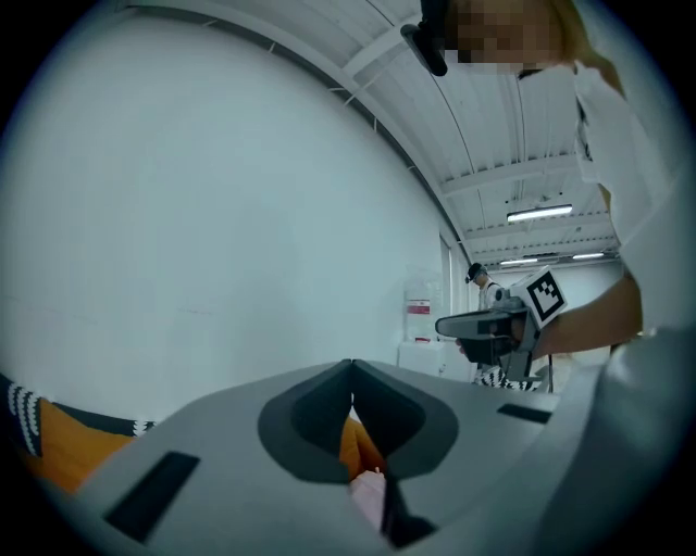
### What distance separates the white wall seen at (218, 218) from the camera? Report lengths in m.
It's about 0.452 m away.

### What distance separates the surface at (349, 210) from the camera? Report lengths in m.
It's about 0.903 m away.

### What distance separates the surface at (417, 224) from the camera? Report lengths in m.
It's about 1.592 m away.

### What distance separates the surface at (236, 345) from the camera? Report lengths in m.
It's about 0.462 m away.

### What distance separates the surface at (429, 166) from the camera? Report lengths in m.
It's about 1.742 m away.

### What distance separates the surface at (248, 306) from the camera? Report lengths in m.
It's about 0.509 m away.

